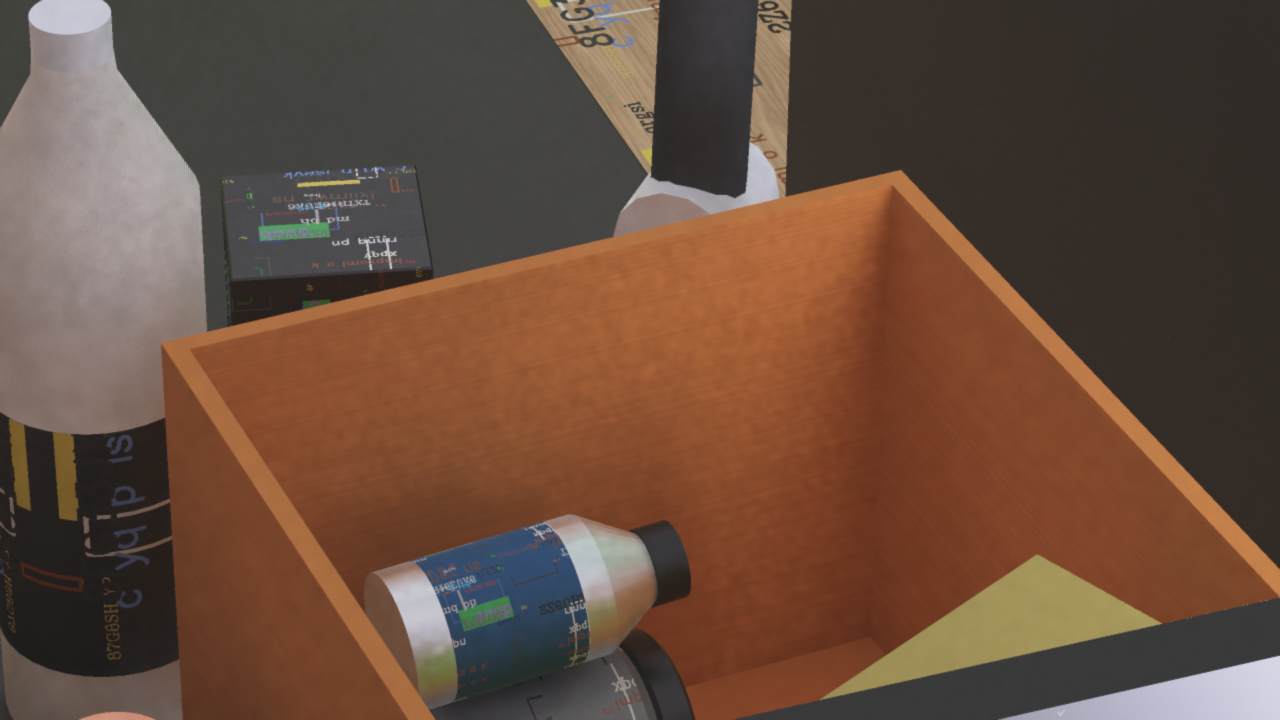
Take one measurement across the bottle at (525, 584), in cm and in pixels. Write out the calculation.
True size ~ 5.3 cm
Edge pixels: (510, 531), (552, 671)
Size in pixels = sqrt((552 - 510)**2 + (671 - 531)**2) = 146 px
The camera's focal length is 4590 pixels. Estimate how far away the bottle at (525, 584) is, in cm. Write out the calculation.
Distance from the camera = focal length * true size / size in pixels = 4590 * 5.3 / 146 = 166.6 cm
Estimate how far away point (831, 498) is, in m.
1.827
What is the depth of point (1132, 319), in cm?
250.7
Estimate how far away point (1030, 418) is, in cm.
168.8
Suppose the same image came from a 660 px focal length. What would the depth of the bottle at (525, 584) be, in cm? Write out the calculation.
Distance from the camera = focal length * true size / size in pixels = 660 * 5.3 / 146 = 24.0 cm
